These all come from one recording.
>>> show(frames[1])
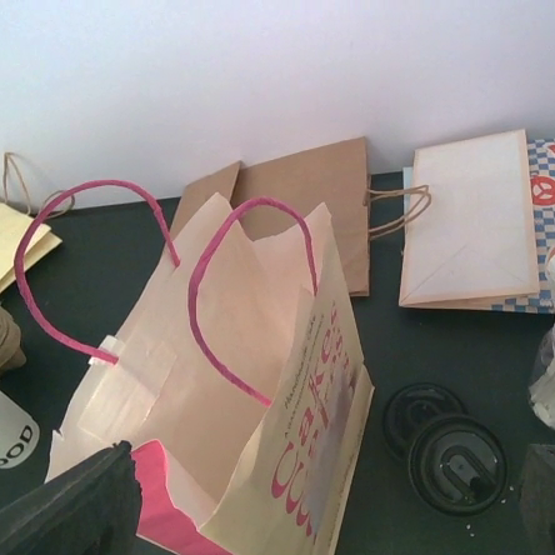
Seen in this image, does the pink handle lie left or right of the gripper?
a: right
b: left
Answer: b
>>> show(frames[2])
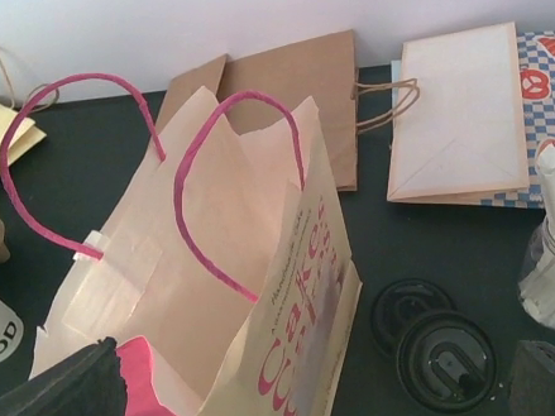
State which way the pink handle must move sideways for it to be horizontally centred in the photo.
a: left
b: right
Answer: b
